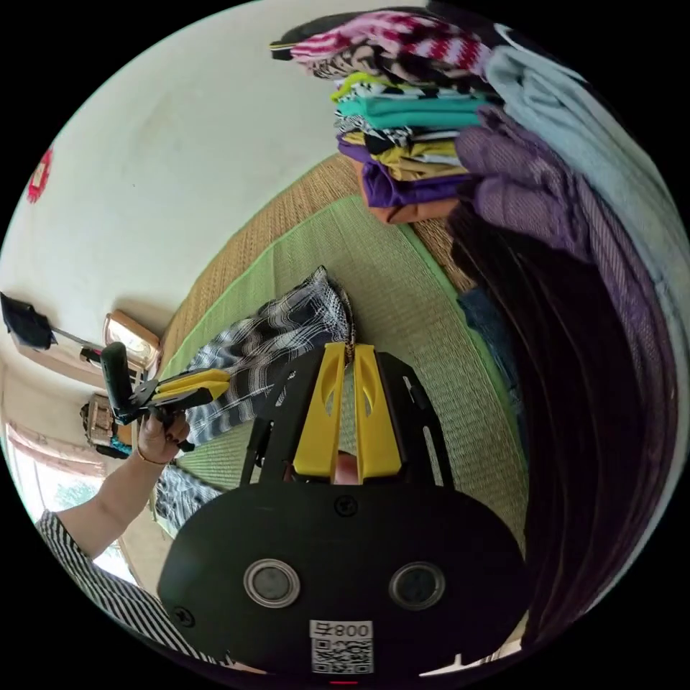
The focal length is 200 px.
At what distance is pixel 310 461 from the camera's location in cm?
6.0

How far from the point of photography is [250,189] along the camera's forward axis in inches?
13.90

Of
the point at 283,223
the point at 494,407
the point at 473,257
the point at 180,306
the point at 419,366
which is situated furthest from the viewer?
the point at 180,306

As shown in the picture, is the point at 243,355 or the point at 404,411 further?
the point at 243,355

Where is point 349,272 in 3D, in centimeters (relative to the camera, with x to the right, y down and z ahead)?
(0.1, -7.9, 19.5)

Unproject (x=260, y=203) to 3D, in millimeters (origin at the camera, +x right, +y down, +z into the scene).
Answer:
(-220, -365, 392)

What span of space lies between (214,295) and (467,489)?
52.2 cm

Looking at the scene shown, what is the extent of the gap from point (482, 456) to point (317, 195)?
416 mm

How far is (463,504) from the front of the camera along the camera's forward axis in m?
0.042

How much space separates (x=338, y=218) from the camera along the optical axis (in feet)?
0.768

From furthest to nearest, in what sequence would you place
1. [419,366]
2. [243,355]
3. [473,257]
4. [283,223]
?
[283,223], [243,355], [419,366], [473,257]

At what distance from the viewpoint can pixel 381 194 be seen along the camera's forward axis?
136 mm

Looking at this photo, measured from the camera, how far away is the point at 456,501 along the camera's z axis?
0.043 meters

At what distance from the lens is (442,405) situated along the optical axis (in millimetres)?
122

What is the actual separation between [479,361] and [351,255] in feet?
0.531

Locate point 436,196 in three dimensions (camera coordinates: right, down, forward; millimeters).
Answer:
(74, -129, 130)

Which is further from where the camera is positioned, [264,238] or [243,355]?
[264,238]

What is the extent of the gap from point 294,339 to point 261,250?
0.231m

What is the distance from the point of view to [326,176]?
0.299 meters

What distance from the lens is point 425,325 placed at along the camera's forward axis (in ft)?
0.468

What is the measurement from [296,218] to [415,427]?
0.360 metres

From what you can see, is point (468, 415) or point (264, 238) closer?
point (468, 415)

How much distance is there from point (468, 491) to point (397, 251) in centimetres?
20.2
